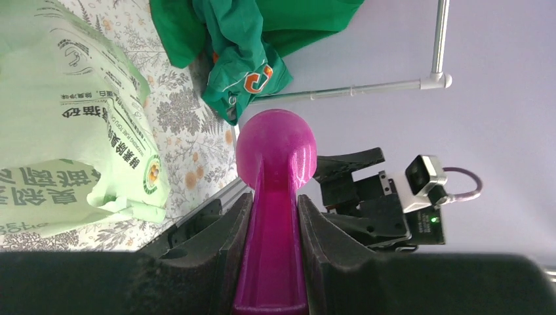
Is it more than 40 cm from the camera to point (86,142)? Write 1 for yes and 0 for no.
0
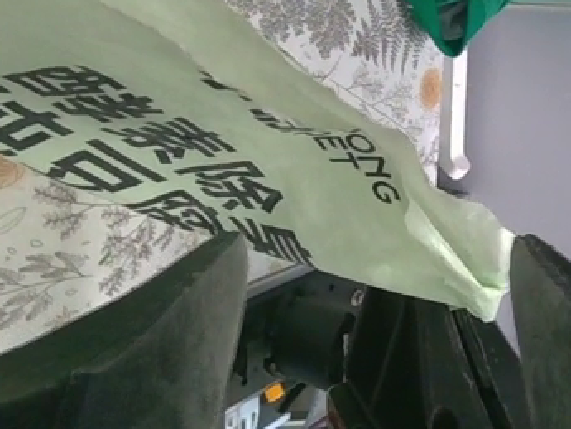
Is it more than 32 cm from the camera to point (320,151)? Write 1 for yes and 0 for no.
0
